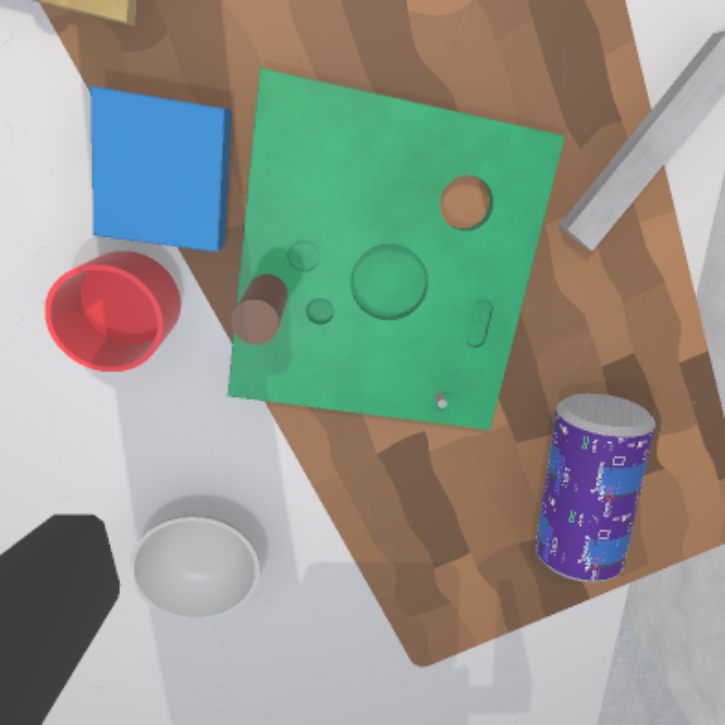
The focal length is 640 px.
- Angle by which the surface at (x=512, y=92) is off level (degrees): 0
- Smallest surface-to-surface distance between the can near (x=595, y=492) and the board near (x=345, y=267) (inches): 1.6
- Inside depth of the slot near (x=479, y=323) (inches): 0.2
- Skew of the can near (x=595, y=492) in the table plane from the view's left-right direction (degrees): 88
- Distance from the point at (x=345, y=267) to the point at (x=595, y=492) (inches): 8.7
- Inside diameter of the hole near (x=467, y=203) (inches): 1.3
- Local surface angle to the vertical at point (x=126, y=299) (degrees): 90
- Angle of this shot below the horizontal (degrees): 70
